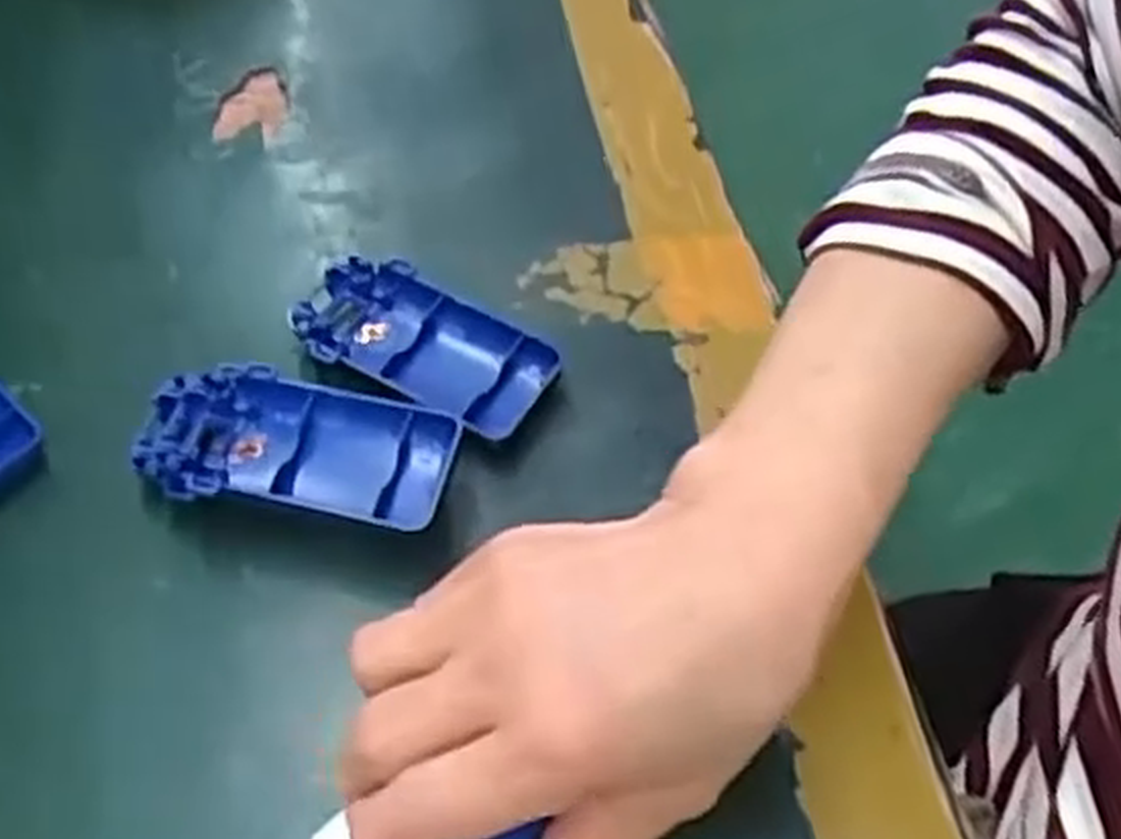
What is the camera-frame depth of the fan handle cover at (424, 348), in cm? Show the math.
Edges: (318, 290), (543, 395)
True span across the line of sight ≈ 8.7 cm
Span in the image = √((543 - 318)² + (395 - 290)²) = 248 px
Focal length ≈ 1230 px
Distance from the camera = focal length × true span / span in the image = 1230 × 8.7 / 248 = 43.1 cm
